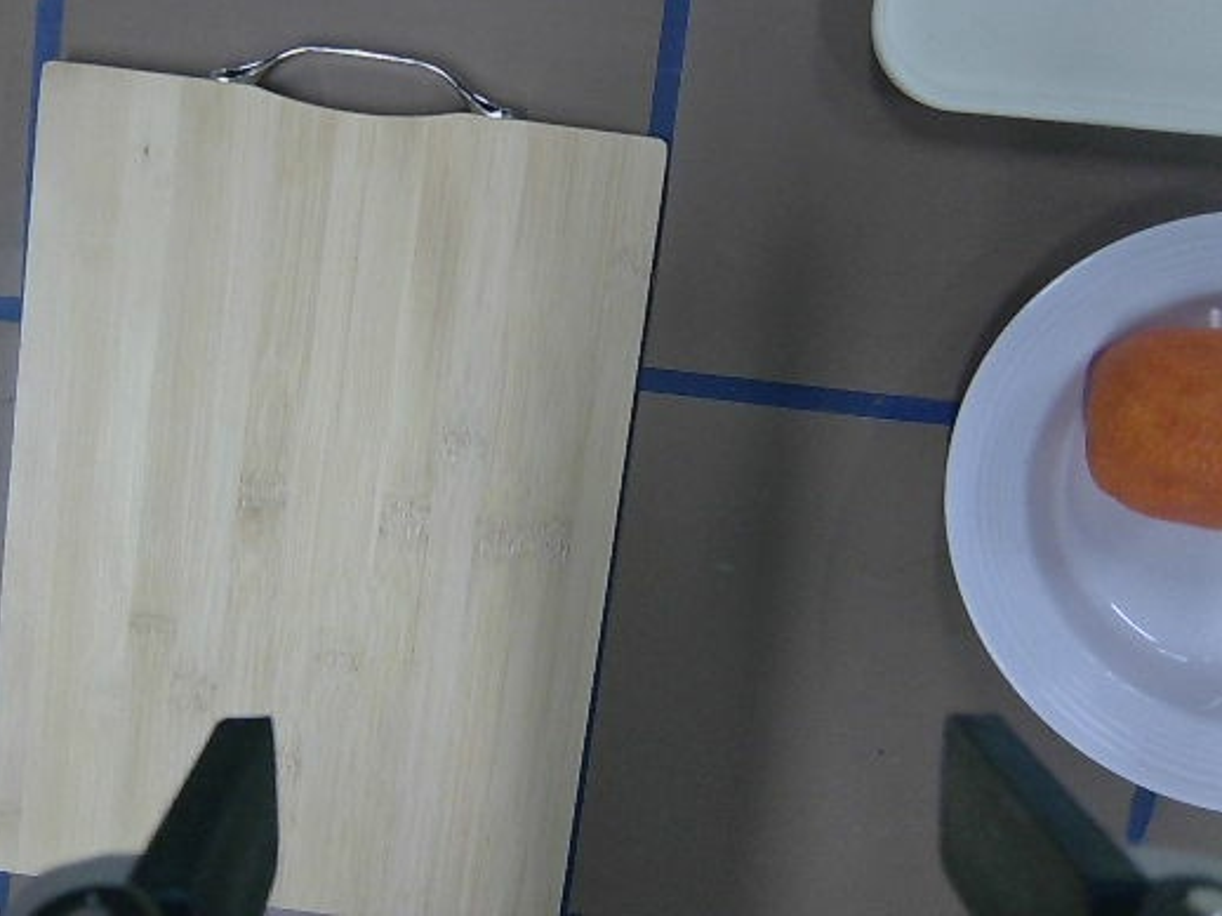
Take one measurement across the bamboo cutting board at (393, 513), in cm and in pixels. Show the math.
Physical size ≈ 24.1 cm
Endpoints: (12, 464), (610, 541)
Size in the image = √((610 - 12)² + (541 - 464)²) = 603 px
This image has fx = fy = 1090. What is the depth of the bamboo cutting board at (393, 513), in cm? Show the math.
Depth = focal length × physical size / size in the image = 1090 × 24.1 / 603 = 43.6 cm
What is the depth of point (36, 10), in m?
0.427
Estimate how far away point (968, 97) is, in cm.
42.3
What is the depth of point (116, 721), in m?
0.449
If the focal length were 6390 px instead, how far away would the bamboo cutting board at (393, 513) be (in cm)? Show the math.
Depth = focal length × physical size / size in the image = 6390 × 24.1 / 603 = 255.4 cm
